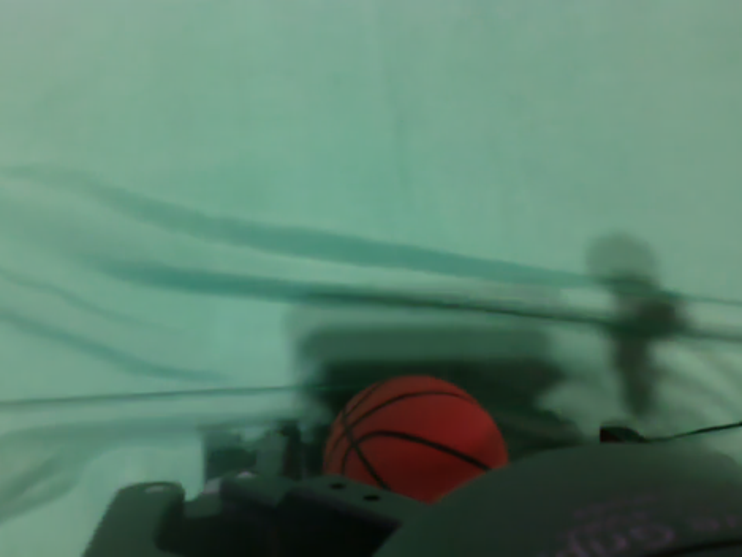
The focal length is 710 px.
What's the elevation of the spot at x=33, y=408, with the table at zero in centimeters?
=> 0.0
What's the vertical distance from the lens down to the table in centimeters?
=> 26.7
